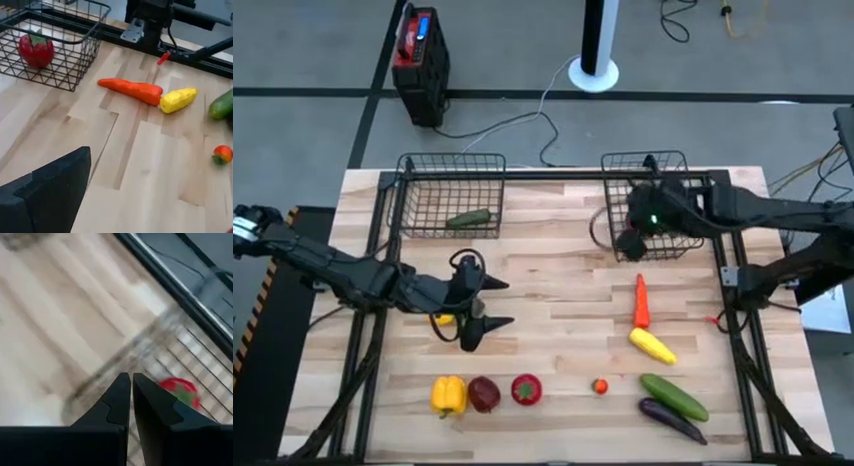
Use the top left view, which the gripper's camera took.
How much does the wrist need to advance for the fingertips to be even with the orange carrot located at (131,89), in cm?

Still 34.4cm.

from the fingertips, is the yellow corn cob located at (178,99) under 17cm away
Return a boolean.

false

how much do we shift the wrist sideways to center the fingers on the small tomato located at (222,154)
Give it in cm.

About 12.4cm right, I think.

Robot, is the green cucumber located at (227,102) under 20cm from your finger tips? Return a boolean.

false

How far is the orange carrot located at (131,89) displaced sideways from the gripper fingers, in cm?

Approximately 4.1cm left.

